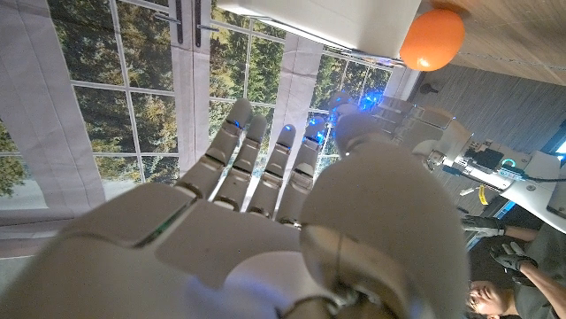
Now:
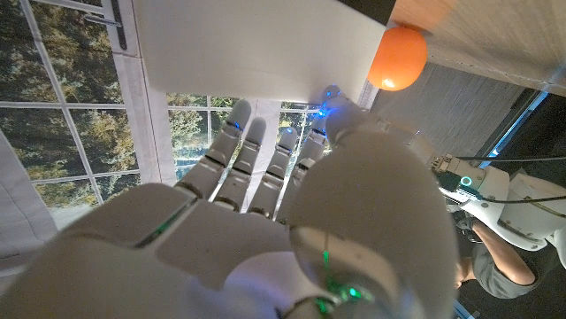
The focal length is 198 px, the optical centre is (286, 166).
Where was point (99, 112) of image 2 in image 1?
[153, 97]
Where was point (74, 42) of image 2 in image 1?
[143, 36]
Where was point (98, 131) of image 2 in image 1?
[150, 114]
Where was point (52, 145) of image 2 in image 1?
[113, 123]
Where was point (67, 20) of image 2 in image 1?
[141, 17]
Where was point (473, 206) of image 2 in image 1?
[517, 190]
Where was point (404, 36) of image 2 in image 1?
[439, 19]
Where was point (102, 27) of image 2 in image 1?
[166, 24]
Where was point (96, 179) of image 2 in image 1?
[142, 158]
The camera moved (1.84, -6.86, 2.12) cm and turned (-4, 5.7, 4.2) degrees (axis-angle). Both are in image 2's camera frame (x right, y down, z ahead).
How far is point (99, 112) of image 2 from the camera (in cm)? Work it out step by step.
Same point in image 1: (153, 97)
Lens distortion: small, but non-square pixels can throw off triangulation
Depth by eye ≈ 51.2 cm
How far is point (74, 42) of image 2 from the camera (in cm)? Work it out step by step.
Same point in image 1: (143, 36)
Lens distortion: small, but non-square pixels can throw off triangulation
Depth by eye ≈ 43.0 cm
